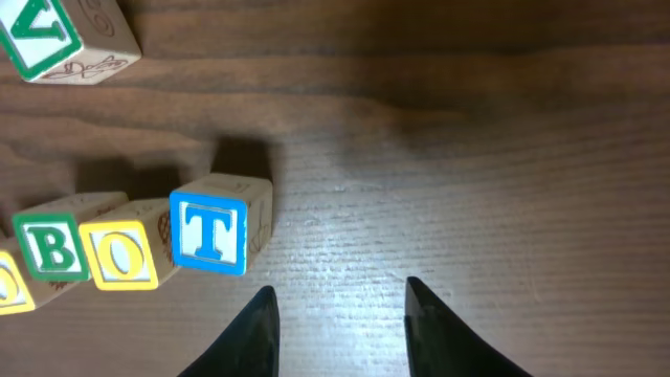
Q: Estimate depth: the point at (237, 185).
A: 135 millimetres, roughly.
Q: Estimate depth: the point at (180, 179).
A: 155 millimetres, roughly.
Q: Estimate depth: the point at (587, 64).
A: 119 millimetres, roughly.
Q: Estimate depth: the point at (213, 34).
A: 136 millimetres, roughly.
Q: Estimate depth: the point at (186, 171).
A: 153 millimetres, roughly.
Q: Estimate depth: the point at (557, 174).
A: 130 millimetres, roughly.
